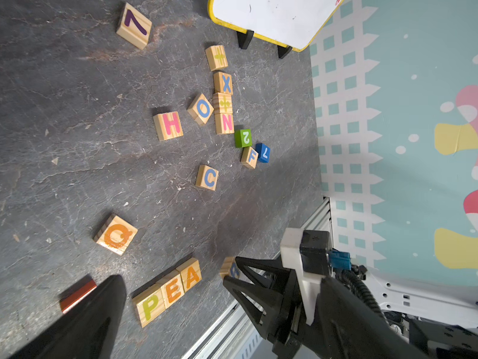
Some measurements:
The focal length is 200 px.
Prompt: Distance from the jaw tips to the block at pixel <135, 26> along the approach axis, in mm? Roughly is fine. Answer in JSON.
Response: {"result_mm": 204}

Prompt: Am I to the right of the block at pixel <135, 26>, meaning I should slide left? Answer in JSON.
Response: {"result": true}

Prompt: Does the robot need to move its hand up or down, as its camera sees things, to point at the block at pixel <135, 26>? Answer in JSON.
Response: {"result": "up"}

